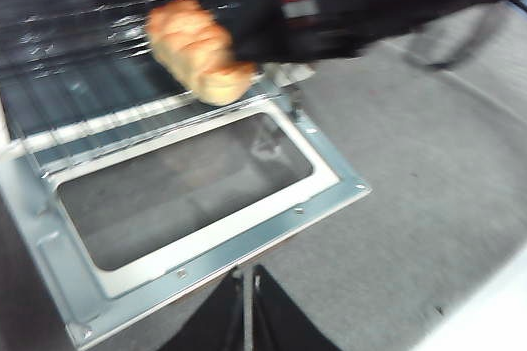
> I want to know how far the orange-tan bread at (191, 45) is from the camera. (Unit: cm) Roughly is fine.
About 37 cm
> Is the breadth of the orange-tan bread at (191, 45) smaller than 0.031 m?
No
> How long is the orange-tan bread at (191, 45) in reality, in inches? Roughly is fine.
About 4 in
